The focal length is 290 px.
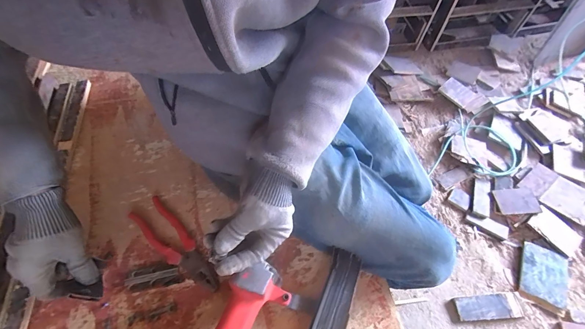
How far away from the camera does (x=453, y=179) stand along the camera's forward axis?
1293 mm

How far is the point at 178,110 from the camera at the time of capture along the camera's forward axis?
0.379m

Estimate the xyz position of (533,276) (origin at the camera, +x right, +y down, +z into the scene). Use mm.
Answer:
(865, 402, 1054)

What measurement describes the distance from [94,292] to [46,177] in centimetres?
16.5

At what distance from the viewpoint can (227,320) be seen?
37.5 cm

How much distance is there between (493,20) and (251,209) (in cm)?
200.4

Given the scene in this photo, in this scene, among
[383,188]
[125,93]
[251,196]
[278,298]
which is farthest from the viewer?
[125,93]

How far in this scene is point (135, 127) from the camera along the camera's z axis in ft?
1.971

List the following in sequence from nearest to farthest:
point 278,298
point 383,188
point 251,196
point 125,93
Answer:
point 251,196
point 278,298
point 383,188
point 125,93

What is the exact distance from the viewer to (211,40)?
0.233m

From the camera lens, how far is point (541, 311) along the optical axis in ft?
3.303

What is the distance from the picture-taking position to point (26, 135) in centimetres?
36.1

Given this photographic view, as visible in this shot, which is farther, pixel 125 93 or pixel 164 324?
pixel 125 93

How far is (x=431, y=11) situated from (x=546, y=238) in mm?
1190

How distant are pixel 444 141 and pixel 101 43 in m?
1.437

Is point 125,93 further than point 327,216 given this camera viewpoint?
Yes

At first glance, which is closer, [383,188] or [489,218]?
[383,188]

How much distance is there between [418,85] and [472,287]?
3.165 feet

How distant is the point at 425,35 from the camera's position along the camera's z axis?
1.659 m

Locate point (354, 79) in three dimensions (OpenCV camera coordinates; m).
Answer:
(0.079, -0.108, 0.371)

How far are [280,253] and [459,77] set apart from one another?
1574 millimetres

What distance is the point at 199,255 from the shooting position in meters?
0.461

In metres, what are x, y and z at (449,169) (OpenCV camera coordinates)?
(0.706, 0.024, 1.322)
